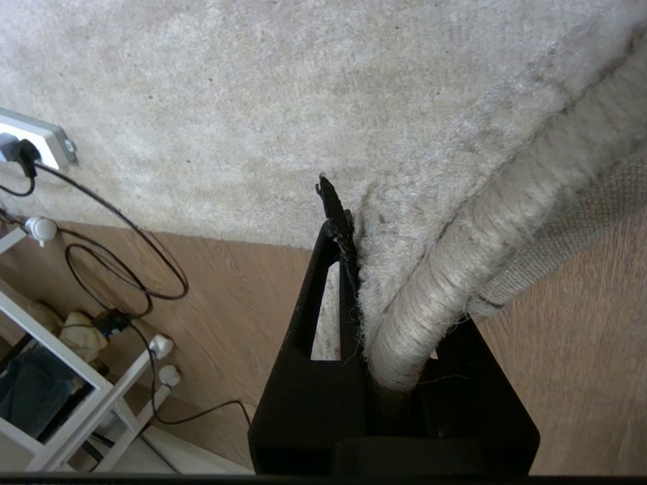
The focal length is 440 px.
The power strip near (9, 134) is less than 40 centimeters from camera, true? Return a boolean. false
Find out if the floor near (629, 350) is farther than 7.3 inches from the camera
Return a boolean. true
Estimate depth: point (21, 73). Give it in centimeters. 58.8 centimeters
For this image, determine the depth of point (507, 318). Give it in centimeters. 49.2 centimeters
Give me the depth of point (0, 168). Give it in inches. 30.5 inches
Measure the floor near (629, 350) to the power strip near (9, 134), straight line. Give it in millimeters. 838 millimeters
